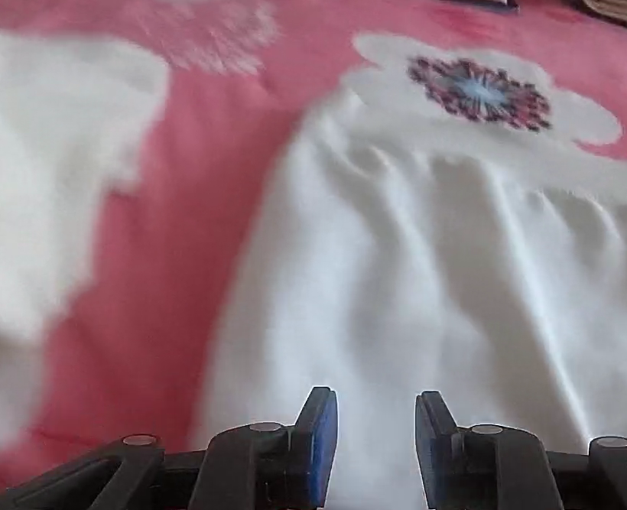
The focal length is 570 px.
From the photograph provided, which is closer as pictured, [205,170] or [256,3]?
[205,170]

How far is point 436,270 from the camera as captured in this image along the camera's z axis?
0.808 feet

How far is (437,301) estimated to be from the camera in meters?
0.23

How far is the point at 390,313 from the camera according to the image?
0.23m

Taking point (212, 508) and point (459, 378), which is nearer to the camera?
point (212, 508)

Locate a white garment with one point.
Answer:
(542,294)

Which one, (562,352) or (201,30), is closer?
(562,352)

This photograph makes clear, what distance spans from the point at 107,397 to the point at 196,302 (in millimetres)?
58

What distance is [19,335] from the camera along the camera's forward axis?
0.20 m

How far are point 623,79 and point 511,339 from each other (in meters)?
0.45

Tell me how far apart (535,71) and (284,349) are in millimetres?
422

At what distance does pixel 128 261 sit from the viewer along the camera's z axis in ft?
0.83

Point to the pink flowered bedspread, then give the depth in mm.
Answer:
[236, 88], 390 mm

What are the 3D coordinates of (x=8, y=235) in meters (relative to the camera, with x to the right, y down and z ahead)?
(-0.122, -0.008, 0.205)

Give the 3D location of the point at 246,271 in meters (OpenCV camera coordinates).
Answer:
(-0.027, 0.006, 0.231)

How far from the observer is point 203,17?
505 millimetres

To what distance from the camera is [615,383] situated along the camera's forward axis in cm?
20.4

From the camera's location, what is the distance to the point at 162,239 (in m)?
0.27

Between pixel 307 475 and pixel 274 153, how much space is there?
0.832 feet
